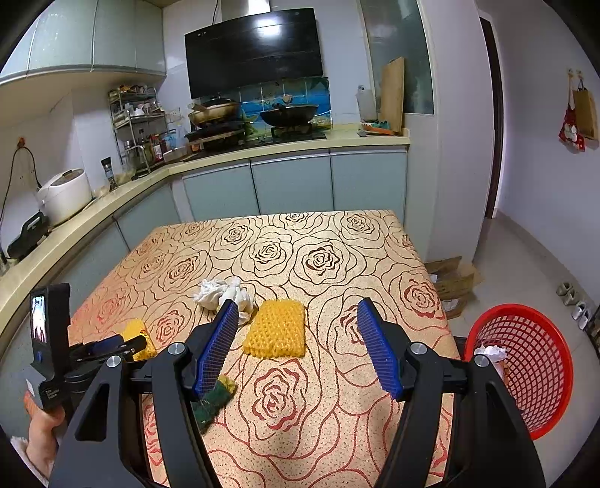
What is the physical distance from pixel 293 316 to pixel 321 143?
880 mm

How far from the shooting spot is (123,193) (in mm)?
702

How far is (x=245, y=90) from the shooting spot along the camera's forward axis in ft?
4.068

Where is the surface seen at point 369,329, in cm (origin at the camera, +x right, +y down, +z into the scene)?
(3.4, 3.9, 10.0)

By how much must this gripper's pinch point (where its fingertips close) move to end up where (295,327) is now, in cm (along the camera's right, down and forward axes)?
(-0.4, 5.2, 11.4)

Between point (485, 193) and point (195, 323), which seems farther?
point (485, 193)

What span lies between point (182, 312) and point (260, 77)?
1.404 meters

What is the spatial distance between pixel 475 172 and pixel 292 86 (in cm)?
118.8

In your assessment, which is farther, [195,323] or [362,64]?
[362,64]

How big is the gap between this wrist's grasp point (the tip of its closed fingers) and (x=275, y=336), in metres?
0.122

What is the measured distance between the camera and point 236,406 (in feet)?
0.595

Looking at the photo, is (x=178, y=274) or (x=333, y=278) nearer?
(x=333, y=278)

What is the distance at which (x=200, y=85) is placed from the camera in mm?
1106

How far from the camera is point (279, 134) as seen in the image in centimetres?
118.6

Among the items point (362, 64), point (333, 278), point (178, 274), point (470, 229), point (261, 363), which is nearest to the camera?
point (261, 363)

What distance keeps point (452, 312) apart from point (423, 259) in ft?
1.033

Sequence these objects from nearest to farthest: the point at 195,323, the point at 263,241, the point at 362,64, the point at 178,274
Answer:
the point at 195,323, the point at 178,274, the point at 263,241, the point at 362,64

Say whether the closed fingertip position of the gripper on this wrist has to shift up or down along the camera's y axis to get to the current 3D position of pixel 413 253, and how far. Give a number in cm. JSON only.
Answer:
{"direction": "up", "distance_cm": 2.6}

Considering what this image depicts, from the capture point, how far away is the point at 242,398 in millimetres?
190

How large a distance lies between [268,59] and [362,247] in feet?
4.433

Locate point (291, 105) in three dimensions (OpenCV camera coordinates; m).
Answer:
(-0.033, -0.723, 1.027)

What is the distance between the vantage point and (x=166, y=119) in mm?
1280

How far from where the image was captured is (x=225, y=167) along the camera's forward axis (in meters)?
0.999

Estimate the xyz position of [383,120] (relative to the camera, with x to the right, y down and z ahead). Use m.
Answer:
(0.455, -0.673, 1.041)

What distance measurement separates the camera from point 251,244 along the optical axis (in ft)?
1.457

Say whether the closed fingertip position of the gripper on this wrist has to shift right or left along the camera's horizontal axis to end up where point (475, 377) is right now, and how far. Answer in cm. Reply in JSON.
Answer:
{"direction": "right", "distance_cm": 6.3}

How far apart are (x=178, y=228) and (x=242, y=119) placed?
3.667 ft
